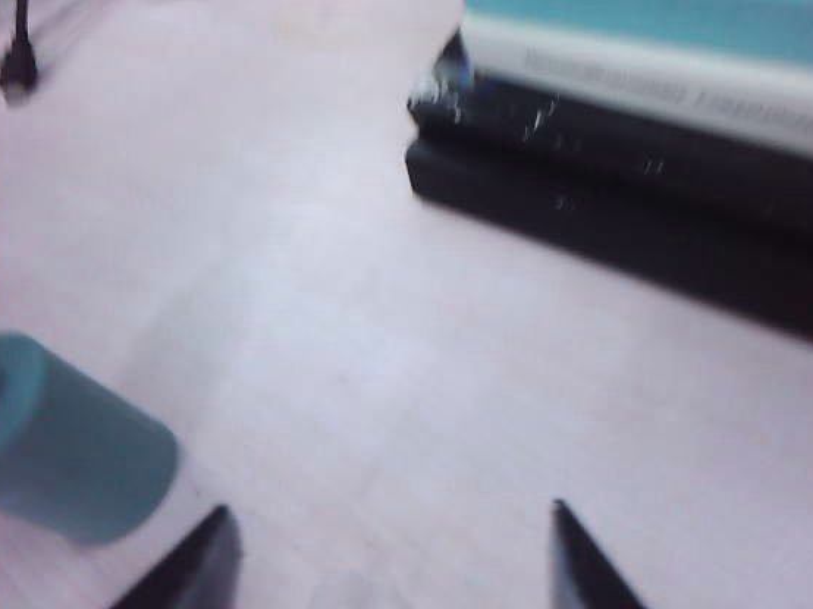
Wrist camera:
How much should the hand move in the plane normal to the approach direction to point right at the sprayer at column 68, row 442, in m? Left: 0.108 metres, down: 0.067 metres.
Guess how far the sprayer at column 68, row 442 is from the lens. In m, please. 0.195 metres.
